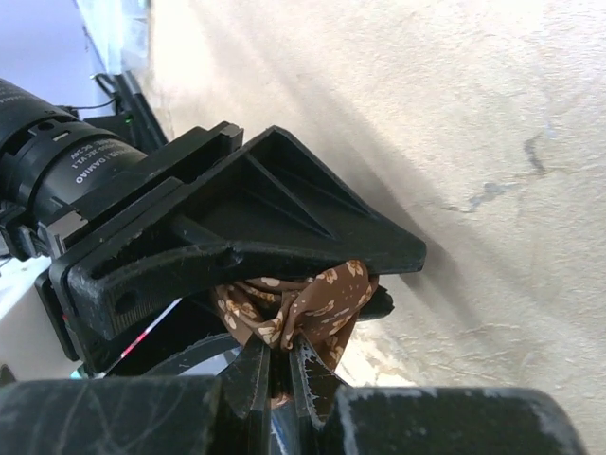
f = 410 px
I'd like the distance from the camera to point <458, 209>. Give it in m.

0.16

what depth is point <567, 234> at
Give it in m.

0.13

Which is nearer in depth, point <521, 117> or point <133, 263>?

point <133, 263>

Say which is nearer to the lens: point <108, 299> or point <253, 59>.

point <108, 299>

